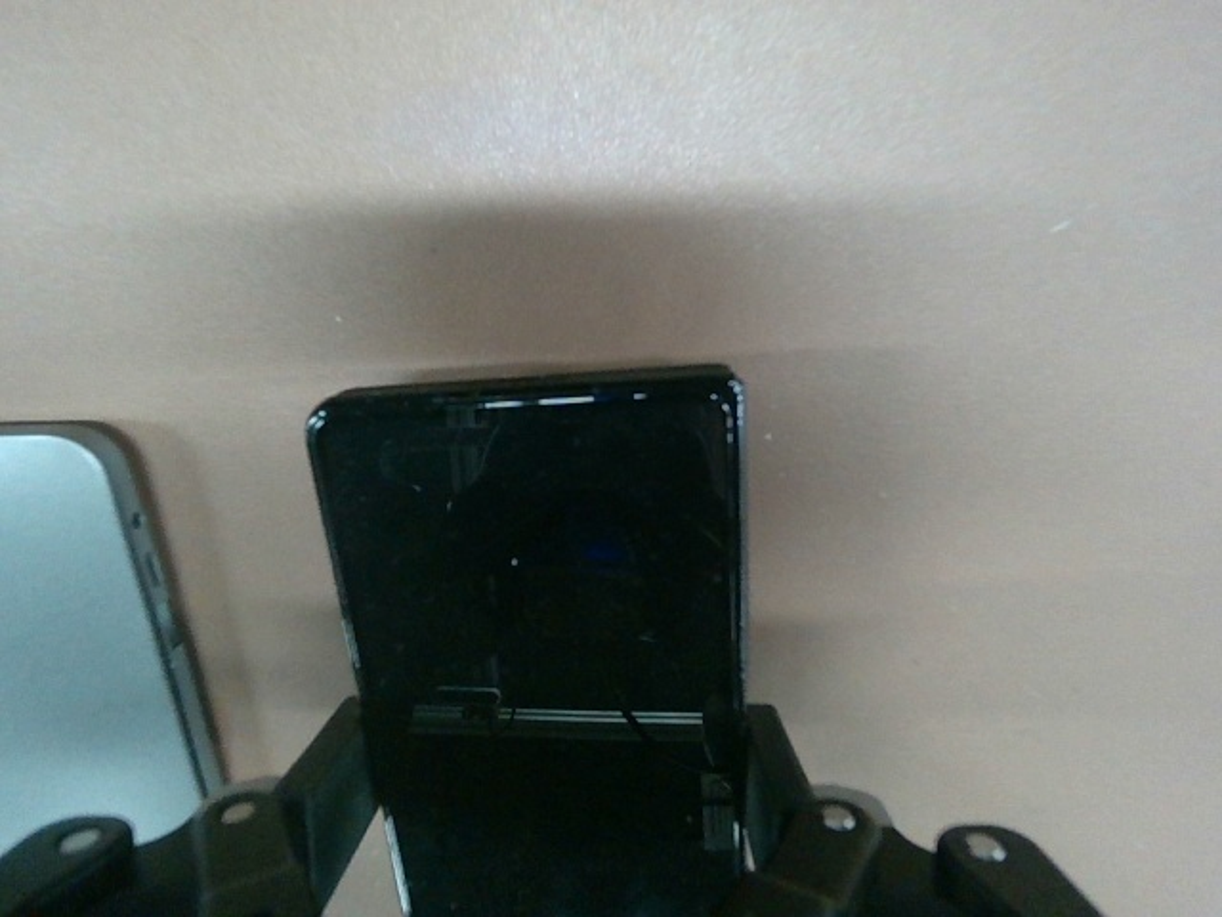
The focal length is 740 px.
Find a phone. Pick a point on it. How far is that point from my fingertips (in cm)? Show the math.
Where the fingertips would meet: at (567, 730), depth ≈ 16.4 cm
Phone: at (537, 533), depth ≈ 12.3 cm
Ahead = object depth - fingertip depth = 12.3 - 16.4 = -4.1 cm
Right of the fingertips ≈ -0.2 cm
Down from the fingertips ≈ -4.8 cm
Total distance = sqrt(ahead^2 + right^2 + down^2) = sqrt((-4.1)^2 + (-0.2)^2 + (-4.8)^2) = 6.3 cm
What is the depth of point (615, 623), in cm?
12.8
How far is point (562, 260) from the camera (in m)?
0.143
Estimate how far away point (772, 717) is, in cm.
14.1
